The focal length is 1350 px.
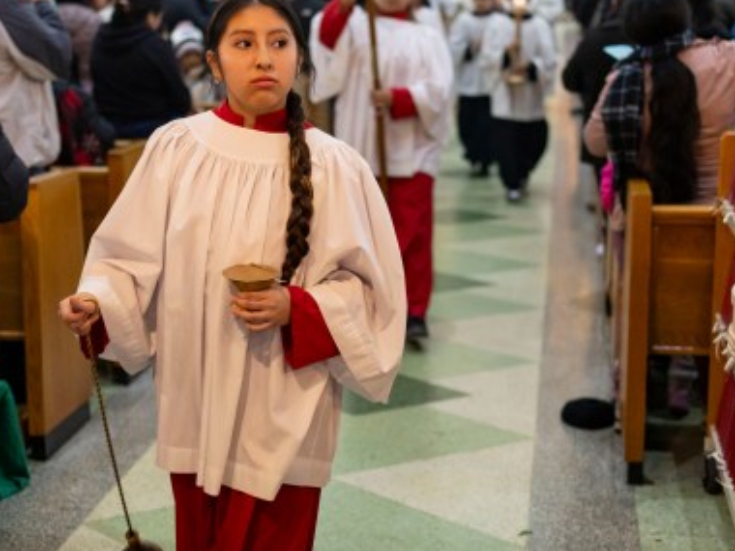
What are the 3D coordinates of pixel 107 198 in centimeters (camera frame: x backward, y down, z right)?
(-545, -31, -105)

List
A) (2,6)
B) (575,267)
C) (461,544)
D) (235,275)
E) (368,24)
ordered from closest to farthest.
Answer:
(235,275)
(461,544)
(2,6)
(368,24)
(575,267)

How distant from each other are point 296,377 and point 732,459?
5.42ft

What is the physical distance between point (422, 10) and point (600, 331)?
1736 millimetres

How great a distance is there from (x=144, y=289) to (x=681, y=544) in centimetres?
210

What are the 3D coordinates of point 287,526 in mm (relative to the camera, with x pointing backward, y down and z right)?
(-2819, 521, -166)

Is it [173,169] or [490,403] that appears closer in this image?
[173,169]

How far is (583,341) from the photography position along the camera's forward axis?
6.24 m

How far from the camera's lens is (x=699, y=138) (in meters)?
4.84

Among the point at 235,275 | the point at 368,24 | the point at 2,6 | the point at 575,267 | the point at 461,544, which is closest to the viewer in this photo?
the point at 235,275

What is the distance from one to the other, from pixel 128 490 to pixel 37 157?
4.67ft

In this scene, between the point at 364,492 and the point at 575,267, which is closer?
the point at 364,492

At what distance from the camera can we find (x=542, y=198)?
977 centimetres

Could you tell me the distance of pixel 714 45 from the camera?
16.0 feet

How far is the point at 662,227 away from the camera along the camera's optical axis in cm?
455

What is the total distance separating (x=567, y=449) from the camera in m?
4.91

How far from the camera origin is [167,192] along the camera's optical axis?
274 centimetres

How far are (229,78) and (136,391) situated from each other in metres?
3.12

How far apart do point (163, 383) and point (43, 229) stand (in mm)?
2034

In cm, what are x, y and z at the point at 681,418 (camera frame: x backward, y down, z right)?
(-521, 55, 120)

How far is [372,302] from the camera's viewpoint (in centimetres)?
276

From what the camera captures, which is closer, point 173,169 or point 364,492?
point 173,169

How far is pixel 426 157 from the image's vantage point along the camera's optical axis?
19.8ft
